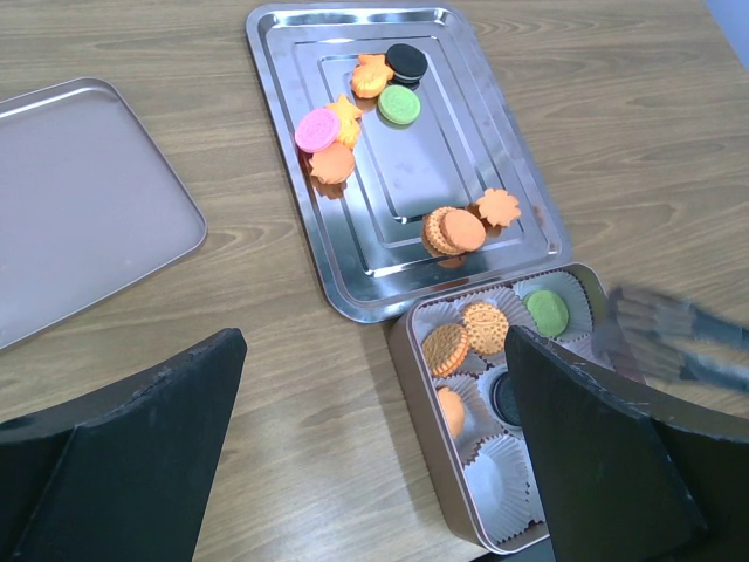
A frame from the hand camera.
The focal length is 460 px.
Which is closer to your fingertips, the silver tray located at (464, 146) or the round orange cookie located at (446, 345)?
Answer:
round orange cookie
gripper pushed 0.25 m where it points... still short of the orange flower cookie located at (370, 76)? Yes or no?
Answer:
yes
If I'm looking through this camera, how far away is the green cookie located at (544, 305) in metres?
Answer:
0.431
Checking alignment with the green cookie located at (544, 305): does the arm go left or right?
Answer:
right
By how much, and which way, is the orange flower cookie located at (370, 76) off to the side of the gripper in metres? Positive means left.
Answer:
0.005
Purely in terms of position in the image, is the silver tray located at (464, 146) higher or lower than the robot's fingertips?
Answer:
higher
